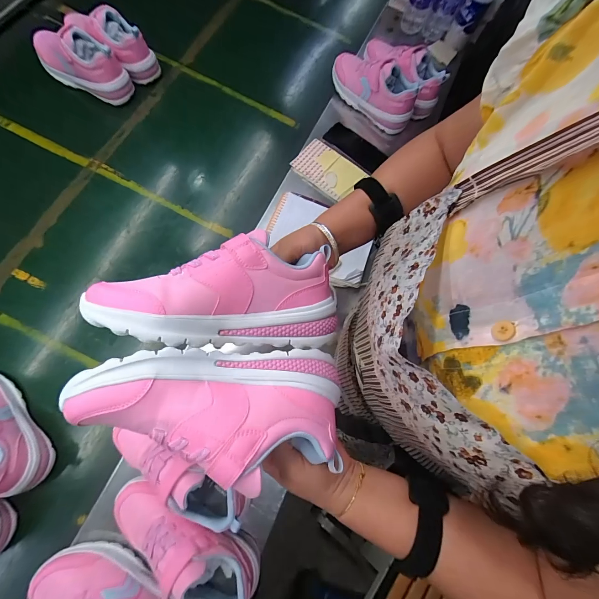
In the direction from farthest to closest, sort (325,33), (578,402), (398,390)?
(325,33)
(398,390)
(578,402)

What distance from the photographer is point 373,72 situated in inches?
26.01

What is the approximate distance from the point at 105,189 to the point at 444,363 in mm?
707

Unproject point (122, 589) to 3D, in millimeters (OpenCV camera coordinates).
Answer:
(-230, 376, 381)

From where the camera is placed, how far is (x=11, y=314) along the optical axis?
1.755ft

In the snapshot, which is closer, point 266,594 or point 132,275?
point 132,275

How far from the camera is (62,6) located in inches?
28.60

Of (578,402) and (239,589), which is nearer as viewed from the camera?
(578,402)

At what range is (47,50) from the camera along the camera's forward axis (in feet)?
2.02

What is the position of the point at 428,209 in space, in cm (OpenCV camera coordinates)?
(10.2, -7.1, 23.1)

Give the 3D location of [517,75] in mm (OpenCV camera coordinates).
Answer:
(148, -152, 198)

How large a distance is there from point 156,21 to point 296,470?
136.8 centimetres

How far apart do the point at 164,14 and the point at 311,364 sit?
1.27m

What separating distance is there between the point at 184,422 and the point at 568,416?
0.24m

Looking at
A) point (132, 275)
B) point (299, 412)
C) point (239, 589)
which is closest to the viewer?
point (299, 412)

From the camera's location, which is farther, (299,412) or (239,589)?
(239,589)

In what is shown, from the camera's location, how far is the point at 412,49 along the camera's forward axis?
65.9 cm

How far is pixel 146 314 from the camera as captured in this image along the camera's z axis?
0.24 m

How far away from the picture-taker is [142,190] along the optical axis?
2.059 feet

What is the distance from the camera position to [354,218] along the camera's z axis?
35.5cm

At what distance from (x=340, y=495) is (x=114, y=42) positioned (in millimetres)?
942

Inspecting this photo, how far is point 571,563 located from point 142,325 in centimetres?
28.9

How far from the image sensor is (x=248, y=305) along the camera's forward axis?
27.1cm
